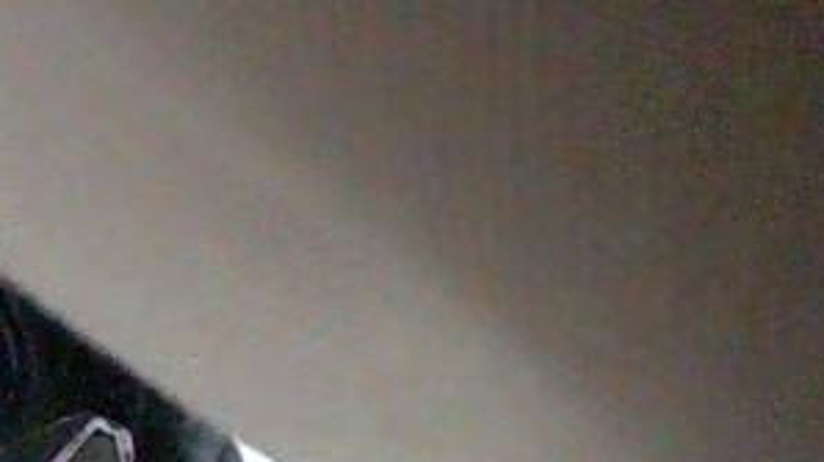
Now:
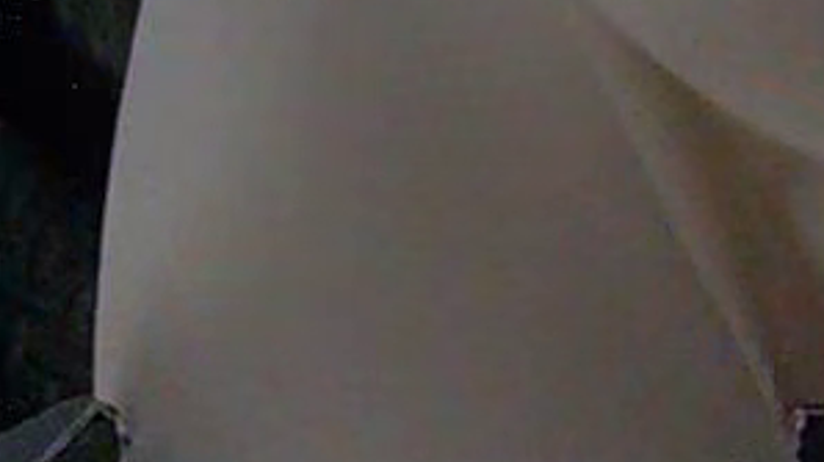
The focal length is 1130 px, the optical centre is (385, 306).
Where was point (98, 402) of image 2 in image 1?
on the gripper
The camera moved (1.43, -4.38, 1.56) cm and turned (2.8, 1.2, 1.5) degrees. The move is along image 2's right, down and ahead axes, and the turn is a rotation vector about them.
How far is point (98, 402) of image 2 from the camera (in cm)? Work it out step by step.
In image 1: it moves with the camera, so can't triangulate
Estimated depth ~ 11.3 cm
